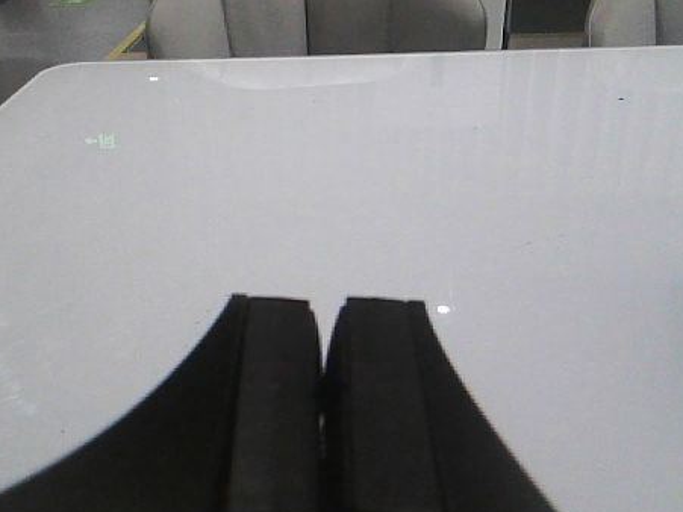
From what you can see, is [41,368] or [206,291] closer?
[41,368]

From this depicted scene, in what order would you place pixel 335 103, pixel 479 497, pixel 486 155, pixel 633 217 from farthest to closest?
pixel 335 103 > pixel 486 155 > pixel 633 217 > pixel 479 497

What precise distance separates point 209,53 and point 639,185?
66.2 centimetres

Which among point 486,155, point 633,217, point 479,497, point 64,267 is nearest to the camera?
point 479,497

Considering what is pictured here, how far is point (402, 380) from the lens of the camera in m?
0.092

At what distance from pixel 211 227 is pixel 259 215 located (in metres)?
0.036

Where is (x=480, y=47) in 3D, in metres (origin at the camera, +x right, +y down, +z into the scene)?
(0.192, -0.286, 1.004)

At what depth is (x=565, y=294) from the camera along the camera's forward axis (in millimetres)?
435

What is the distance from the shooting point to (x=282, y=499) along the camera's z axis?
2.99 inches

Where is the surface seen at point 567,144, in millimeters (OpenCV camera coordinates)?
(188, -93, 618)

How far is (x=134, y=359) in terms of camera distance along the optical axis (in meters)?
0.395

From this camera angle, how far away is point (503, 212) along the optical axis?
520 mm

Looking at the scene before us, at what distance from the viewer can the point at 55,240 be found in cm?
50.4

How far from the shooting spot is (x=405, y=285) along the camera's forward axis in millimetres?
447

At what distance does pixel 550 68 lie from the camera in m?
0.793

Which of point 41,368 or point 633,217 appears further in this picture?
point 633,217

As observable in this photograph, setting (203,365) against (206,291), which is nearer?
(203,365)

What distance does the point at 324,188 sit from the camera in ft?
1.836

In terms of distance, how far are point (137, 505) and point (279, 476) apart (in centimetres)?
1.6

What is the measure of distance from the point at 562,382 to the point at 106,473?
0.329 m

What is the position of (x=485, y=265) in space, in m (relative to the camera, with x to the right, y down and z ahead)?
(0.089, 0.006, 0.462)

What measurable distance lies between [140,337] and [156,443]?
347mm

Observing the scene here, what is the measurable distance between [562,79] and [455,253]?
369 millimetres
